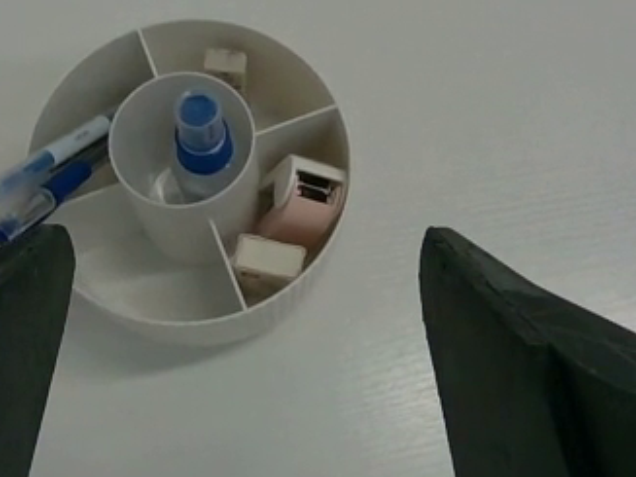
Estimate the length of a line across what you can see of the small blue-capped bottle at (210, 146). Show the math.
Real span ≈ 2.3 cm
Opposite edges: (176, 146), (232, 146)
Span in the image = 232 − 176 = 56 px
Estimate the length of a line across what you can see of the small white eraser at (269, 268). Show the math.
Real span ≈ 2.9 cm
Opposite edges: (234, 260), (299, 276)
Span in the image = √((299 − 234)² + (276 − 260)²) = 67 px
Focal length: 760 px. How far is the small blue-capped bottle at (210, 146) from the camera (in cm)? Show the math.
Depth = focal length × real span / span in the image = 760 × 2.3 / 56 = 31.2 cm
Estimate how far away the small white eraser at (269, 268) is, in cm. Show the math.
Depth = focal length × real span / span in the image = 760 × 2.9 / 67 = 32.9 cm
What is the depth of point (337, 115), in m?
0.347
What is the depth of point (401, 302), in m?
0.406
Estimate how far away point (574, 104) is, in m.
0.451
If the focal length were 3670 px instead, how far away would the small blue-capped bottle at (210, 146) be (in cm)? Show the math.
Depth = focal length × real span / span in the image = 3670 × 2.3 / 56 = 150.7 cm
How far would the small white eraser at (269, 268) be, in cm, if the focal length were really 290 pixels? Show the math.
Depth = focal length × real span / span in the image = 290 × 2.9 / 67 = 12.6 cm
